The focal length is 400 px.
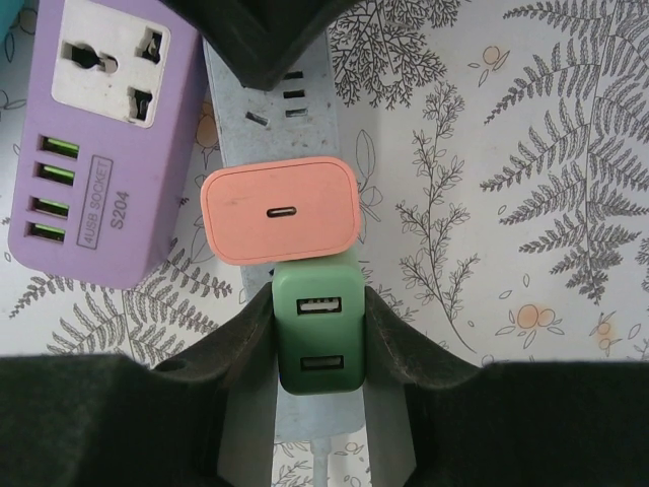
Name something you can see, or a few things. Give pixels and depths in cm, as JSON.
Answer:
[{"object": "pink plug", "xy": [282, 211], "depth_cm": 10.9}, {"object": "fern-patterned table", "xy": [527, 152], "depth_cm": 18.2}, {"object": "grey power strip", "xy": [304, 127], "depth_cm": 14.4}, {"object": "purple socket block", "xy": [101, 152], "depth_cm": 13.8}, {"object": "green plug", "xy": [318, 345], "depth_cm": 11.6}]

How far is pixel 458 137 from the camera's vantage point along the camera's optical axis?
0.583 ft

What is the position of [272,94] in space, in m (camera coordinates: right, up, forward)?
(-0.019, 0.052, 0.140)

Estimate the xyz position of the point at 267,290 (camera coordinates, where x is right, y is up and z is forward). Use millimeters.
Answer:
(-20, -16, 132)

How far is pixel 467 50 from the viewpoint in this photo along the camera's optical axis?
0.555 ft

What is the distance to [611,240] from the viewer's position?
19.6 centimetres

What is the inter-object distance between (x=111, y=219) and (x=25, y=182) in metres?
0.031

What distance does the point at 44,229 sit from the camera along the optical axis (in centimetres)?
14.5

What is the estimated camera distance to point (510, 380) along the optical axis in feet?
0.122

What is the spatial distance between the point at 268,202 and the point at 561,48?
0.153 metres

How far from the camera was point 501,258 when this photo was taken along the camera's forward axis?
193mm

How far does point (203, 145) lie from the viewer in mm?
169

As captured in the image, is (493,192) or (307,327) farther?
(493,192)

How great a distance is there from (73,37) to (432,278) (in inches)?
6.71

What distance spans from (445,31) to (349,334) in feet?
0.438

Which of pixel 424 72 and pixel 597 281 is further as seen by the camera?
pixel 597 281

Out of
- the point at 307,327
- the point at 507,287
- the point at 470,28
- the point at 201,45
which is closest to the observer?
the point at 307,327

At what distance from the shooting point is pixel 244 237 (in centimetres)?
11.0
